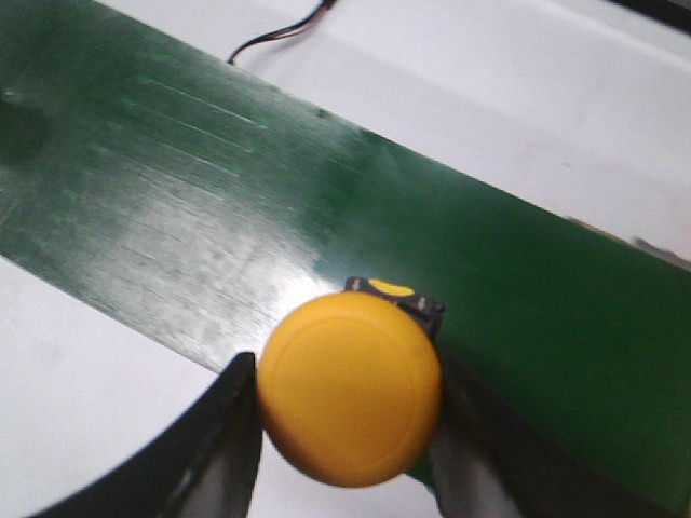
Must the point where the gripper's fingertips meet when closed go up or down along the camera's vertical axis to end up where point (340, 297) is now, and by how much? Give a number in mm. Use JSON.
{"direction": "up", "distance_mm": 22}

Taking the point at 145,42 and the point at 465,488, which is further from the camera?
the point at 145,42

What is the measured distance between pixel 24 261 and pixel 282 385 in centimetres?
24.1

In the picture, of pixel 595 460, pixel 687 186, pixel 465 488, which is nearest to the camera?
pixel 465 488

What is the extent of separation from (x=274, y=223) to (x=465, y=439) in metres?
0.200

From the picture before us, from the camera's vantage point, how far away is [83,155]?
290 millimetres

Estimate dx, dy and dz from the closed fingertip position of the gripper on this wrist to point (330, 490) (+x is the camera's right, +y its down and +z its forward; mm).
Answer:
(-10, 112, 200)

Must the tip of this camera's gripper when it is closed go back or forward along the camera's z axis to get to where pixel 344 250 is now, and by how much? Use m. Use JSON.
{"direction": "forward", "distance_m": 0.152}

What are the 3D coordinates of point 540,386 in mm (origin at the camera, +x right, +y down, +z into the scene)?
(93, 66, 252)

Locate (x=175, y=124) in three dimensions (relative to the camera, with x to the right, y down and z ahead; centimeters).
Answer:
(-9.0, -6.6, 28.9)

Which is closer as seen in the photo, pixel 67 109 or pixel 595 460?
pixel 595 460

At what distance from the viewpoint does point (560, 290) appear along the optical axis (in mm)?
259

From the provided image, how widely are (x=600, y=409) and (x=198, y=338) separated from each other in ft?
0.639

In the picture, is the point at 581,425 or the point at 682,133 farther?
the point at 682,133

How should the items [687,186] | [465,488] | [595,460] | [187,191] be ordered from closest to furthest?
[465,488] < [595,460] < [187,191] < [687,186]

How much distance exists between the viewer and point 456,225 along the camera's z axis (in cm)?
26.7

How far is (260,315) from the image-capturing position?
26.6cm

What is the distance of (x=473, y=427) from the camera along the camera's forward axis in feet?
0.274

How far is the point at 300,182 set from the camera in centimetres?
27.6

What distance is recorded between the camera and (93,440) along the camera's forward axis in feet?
1.088

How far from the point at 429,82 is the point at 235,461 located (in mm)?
316

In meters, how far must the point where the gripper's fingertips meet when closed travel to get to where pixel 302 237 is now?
0.161

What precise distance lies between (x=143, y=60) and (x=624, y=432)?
30.9 cm

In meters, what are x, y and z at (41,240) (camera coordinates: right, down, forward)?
(-0.159, -0.003, 0.283)

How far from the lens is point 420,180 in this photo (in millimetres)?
272

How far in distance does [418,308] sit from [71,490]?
0.303 meters

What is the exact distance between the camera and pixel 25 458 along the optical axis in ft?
1.091
